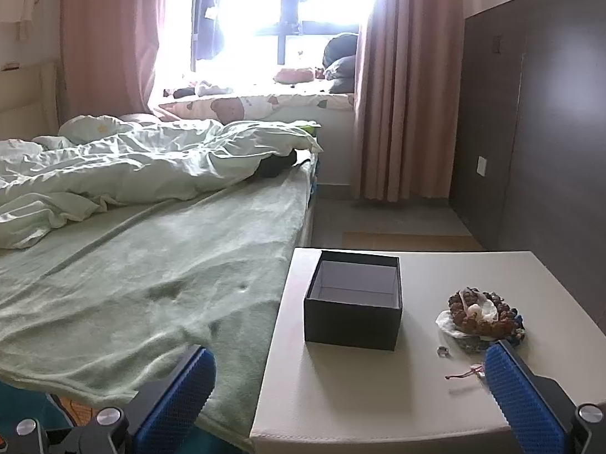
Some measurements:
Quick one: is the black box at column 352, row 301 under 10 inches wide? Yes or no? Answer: Yes.
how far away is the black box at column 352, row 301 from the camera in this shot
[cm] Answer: ~37.5 centimeters.
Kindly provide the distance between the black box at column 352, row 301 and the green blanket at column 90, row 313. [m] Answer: ~0.375 meters.
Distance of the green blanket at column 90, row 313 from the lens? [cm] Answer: ~37.5 centimeters.
